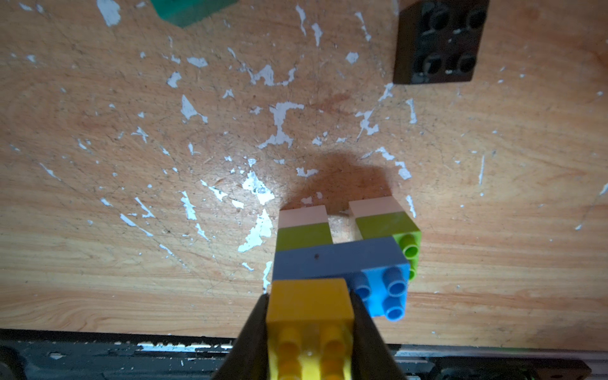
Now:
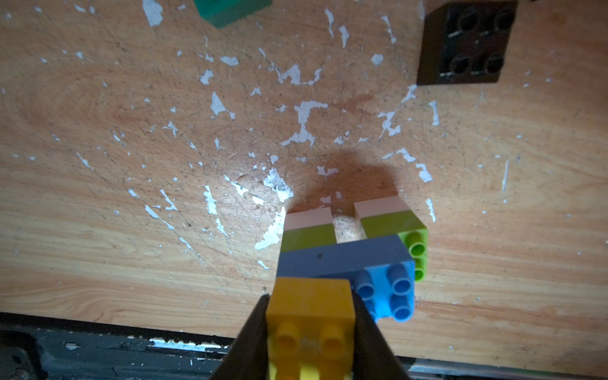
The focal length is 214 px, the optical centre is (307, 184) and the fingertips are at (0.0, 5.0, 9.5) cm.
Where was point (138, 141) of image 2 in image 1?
[106, 148]
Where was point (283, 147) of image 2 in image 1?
[261, 149]
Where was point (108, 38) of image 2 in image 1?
[62, 40]
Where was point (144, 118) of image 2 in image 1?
[110, 124]
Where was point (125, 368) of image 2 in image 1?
[114, 373]
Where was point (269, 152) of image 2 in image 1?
[247, 156]
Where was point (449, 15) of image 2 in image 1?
[422, 12]
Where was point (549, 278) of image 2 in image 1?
[523, 264]
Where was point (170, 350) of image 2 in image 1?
[160, 352]
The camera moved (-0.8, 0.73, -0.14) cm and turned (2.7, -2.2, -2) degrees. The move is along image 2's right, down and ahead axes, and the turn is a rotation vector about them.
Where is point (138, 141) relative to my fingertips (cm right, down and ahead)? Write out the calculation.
Match in image 1: (106, 148)
Lens distortion: small
With the camera's turn undone = (106, 148) rotated by (-2.7, 2.2, 2) degrees = (123, 153)
Disparity in x = 123 - 138 = -15 px
Pixels from centre = 123 - 307 = -184 px
Depth = (focal length * move right - pixels from centre * move ahead) / disparity = (214 * (-0.8) - (-184) * (-0.14)) / (-15) = (-171.2 - 25.76) / (-15) = -196.96 / (-15) = 13.1 cm
Right of the camera = (x - centre x) * depth / focal length = (138 - 307) * 13.1 / 214 = -10.3 cm
Down from the camera = (y - centre y) * depth / focal length = (141 - 184) * 13.1 / 214 = -2.6 cm
From the fingertips = (right, down, depth) - fingertips = (-10.3, -2.6, 13.1) - (0.0, 5.0, 9.5) = (-10.3, -7.6, 3.6) cm
Between the fingers? no
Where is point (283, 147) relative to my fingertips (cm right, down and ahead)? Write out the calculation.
Match in image 1: (261, 149)
Lens distortion: small, but non-square pixels can throw off triangulation
Estimated depth ~ 13.4 cm
Right of the camera = (x - centre x) * depth / focal length = (283 - 307) * 13.4 / 214 = -1.5 cm
Down from the camera = (y - centre y) * depth / focal length = (147 - 184) * 13.4 / 214 = -2.3 cm
From the fingertips = (right, down, depth) - fingertips = (-1.5, -2.3, 13.4) - (0.0, 5.0, 9.5) = (-1.5, -7.3, 3.9) cm
Between the fingers? no
